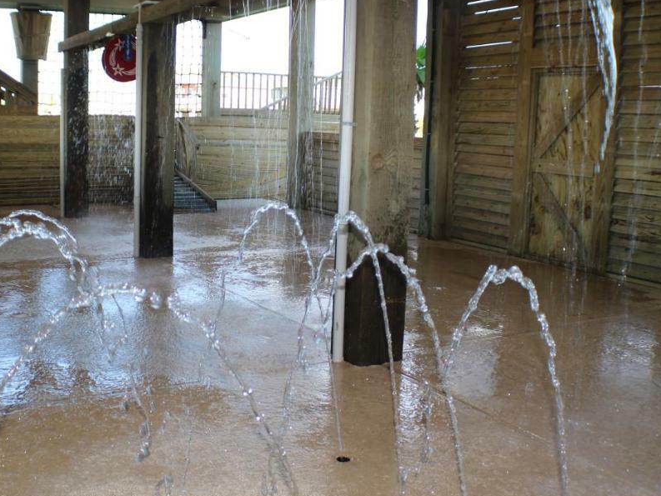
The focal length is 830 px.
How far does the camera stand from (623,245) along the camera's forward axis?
8105 millimetres

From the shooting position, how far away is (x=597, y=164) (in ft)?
27.1

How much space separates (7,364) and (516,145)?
20.1ft

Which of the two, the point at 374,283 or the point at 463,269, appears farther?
the point at 463,269

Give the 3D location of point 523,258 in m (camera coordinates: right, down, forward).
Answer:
(2.11, 0.11, 9.24)

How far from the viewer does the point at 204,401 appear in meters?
4.40

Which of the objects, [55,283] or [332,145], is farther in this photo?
[332,145]

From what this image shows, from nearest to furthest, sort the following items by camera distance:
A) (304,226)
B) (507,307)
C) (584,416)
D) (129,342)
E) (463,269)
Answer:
1. (584,416)
2. (129,342)
3. (507,307)
4. (463,269)
5. (304,226)

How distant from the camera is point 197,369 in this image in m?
4.92

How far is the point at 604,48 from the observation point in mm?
8082

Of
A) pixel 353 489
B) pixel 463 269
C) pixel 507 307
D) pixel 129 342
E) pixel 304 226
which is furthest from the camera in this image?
pixel 304 226

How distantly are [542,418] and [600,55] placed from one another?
16.1ft

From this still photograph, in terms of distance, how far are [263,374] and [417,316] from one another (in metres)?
1.94

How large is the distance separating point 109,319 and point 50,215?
6.74 meters

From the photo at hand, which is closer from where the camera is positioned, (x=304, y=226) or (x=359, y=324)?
(x=359, y=324)

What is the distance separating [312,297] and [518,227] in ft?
10.7

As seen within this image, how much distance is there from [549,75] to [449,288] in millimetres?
2772

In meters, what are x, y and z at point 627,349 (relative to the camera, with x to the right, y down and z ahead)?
(1.98, 0.68, 5.72)

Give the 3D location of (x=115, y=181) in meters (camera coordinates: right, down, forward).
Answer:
(-3.78, -1.17, 14.37)

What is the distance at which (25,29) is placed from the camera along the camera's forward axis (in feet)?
54.3

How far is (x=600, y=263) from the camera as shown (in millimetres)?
8306

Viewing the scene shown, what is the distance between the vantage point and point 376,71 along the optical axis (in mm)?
4970

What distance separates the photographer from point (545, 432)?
4.17 metres
